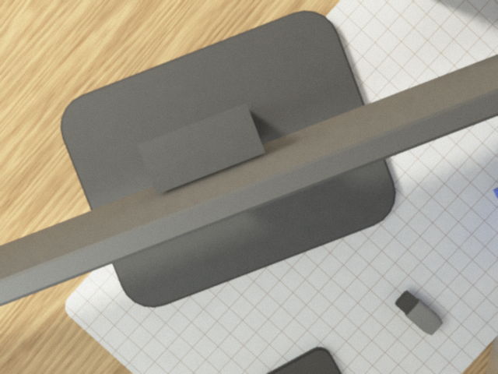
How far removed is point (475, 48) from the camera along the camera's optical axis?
73.8 centimetres

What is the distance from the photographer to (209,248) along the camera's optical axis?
0.74 m

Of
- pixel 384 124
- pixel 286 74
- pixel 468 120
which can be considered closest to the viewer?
pixel 468 120

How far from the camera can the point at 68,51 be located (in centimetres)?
74.0

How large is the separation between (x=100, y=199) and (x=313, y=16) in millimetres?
208

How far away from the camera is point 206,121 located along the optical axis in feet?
1.52

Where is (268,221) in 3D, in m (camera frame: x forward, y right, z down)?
(0.737, 0.015, 0.026)

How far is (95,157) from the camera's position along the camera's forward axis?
28.92 inches

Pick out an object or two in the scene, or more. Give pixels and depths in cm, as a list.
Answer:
- monitor (282, 100): 73.1 cm

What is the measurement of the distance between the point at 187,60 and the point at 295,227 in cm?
14.8

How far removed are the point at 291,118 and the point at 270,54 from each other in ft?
0.16

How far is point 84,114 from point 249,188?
44.7cm

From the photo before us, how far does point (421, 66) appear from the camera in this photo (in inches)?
29.10

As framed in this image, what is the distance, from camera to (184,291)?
0.74 m

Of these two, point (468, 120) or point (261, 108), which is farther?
point (261, 108)

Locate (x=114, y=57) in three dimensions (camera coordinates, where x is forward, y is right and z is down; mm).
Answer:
(740, -101, -98)

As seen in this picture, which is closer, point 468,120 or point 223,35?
point 468,120

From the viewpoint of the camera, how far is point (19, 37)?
740 millimetres
